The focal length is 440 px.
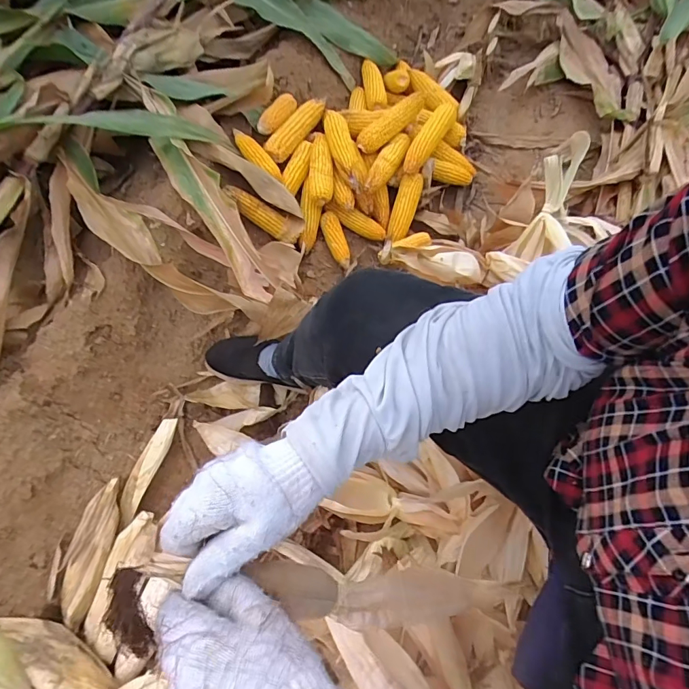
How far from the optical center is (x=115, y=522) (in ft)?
2.40

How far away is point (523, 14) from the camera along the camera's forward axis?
3.938ft

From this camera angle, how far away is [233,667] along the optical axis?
26.0cm

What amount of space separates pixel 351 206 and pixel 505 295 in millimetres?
731

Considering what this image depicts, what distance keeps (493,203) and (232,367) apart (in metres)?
0.78

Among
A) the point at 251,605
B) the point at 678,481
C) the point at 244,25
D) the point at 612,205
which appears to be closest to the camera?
the point at 678,481

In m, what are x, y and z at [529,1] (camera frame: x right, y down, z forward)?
(0.490, -0.909, 1.158)

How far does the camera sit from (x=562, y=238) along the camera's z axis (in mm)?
693

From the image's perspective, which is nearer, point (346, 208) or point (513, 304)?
point (513, 304)

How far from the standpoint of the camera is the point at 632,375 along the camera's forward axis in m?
0.31

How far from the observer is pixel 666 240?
257 mm

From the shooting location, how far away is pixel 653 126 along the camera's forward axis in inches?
38.07

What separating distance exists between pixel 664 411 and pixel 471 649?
50.9cm

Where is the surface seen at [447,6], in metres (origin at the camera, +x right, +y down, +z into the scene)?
(0.303, -0.996, 1.289)

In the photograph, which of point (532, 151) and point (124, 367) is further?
point (532, 151)

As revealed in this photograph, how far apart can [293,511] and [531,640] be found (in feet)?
1.05

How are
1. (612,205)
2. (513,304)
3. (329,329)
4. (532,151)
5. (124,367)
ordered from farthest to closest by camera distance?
(532,151) → (612,205) → (124,367) → (329,329) → (513,304)

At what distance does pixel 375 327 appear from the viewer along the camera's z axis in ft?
1.36

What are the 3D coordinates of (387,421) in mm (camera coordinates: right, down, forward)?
(34, 60, 343)

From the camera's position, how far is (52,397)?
2.491 feet

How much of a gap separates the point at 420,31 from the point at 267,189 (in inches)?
29.66

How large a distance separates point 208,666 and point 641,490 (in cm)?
28.4

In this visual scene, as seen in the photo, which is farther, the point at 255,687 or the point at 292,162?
the point at 292,162
